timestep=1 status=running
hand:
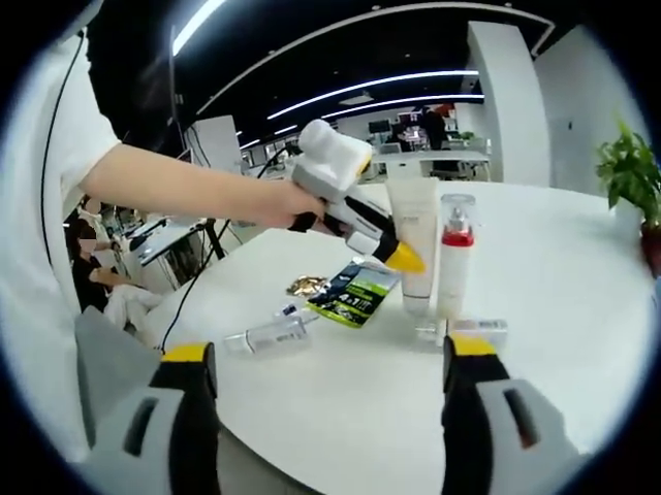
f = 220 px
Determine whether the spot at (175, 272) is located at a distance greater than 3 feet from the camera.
yes

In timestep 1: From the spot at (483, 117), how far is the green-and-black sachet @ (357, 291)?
20.1 feet

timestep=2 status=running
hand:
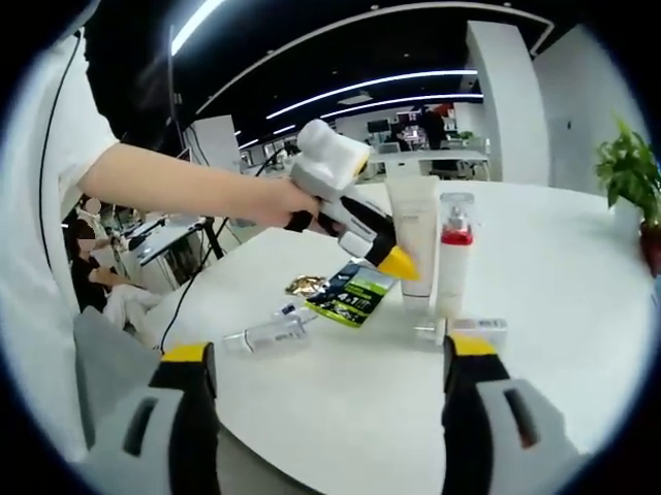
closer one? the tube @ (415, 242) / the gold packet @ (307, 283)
the tube

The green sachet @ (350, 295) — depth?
1.1 feet

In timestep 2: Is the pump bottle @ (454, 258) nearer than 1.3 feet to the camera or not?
yes

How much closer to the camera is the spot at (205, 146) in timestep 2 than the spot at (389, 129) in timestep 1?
3.6 feet

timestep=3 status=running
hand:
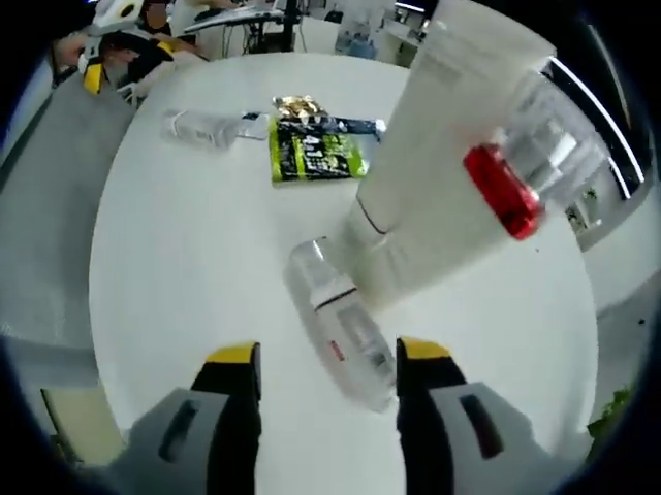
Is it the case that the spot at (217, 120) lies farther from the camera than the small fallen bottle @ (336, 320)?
yes

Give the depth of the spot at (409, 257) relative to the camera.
0.3 feet

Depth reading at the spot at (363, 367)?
0.4 feet

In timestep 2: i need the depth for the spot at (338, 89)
13.5 feet

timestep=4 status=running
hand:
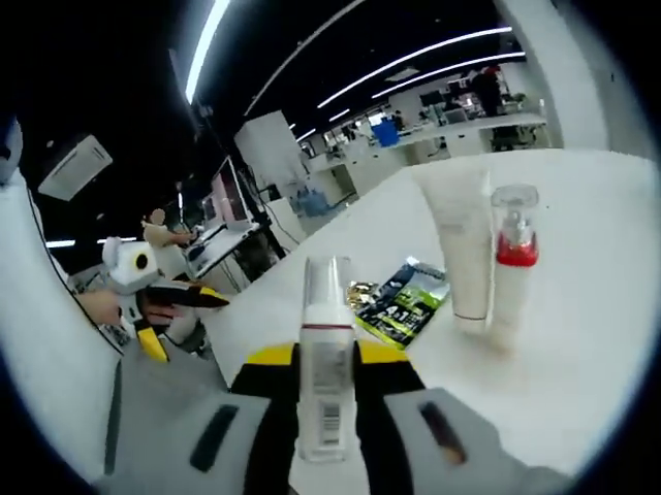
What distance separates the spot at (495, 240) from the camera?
0.4 feet

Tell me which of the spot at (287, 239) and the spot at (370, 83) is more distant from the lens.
the spot at (370, 83)

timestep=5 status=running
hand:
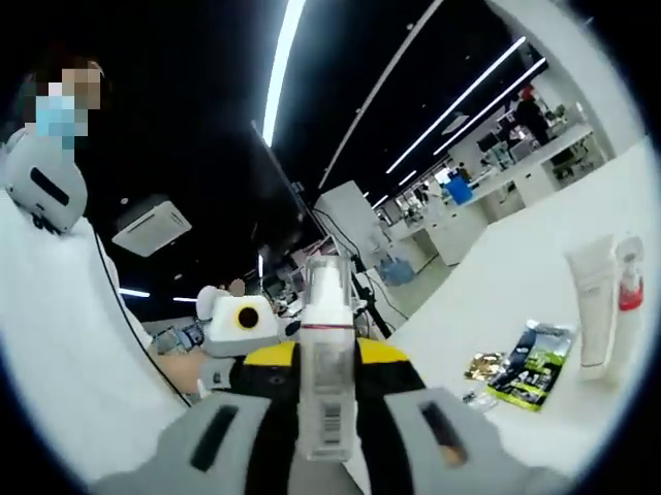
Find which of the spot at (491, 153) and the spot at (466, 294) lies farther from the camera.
the spot at (491, 153)

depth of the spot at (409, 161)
17.5 feet

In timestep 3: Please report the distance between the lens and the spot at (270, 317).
0.5 feet

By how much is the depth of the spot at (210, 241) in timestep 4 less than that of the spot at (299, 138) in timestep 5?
6.6 feet

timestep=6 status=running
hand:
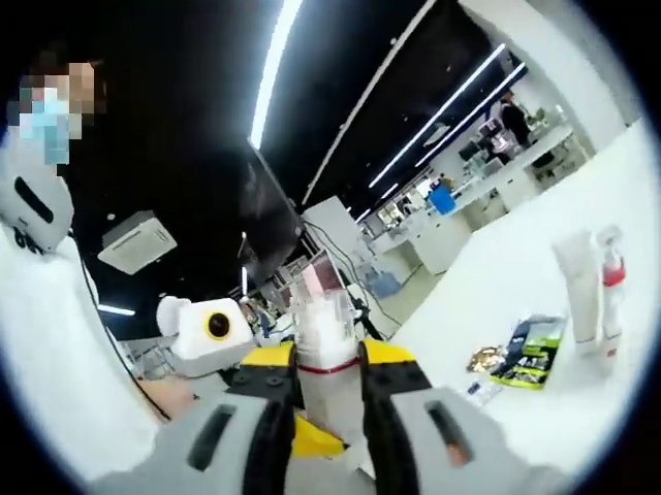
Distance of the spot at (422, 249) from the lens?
9.6 feet

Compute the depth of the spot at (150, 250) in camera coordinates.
7.1 feet

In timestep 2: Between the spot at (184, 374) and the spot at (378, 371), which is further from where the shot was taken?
the spot at (378, 371)

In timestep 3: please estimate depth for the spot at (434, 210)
0.3 feet

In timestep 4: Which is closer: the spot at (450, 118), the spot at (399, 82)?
the spot at (450, 118)

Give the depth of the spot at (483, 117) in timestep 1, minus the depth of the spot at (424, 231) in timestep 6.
3.0 feet

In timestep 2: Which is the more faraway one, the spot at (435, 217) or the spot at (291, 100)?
the spot at (291, 100)

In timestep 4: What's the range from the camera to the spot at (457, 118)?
8.2 feet

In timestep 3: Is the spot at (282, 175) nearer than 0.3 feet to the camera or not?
no

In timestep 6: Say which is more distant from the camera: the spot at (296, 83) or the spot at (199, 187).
the spot at (199, 187)

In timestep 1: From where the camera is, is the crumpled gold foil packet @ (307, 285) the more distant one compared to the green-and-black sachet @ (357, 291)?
yes

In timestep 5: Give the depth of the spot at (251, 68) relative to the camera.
4.4 feet

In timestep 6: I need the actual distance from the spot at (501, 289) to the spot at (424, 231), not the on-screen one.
8.3 feet

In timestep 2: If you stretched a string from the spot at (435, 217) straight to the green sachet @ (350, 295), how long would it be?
0.6 feet

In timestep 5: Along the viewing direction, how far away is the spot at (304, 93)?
6.8 feet

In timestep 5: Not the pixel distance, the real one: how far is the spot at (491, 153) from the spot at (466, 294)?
15.5 feet

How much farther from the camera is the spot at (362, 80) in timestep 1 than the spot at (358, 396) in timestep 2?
11.6 feet

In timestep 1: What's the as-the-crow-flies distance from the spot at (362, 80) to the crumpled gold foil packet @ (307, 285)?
16.7 feet

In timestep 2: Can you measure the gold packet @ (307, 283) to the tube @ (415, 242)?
0.8 feet

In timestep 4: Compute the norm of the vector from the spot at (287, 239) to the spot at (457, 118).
10.2 feet

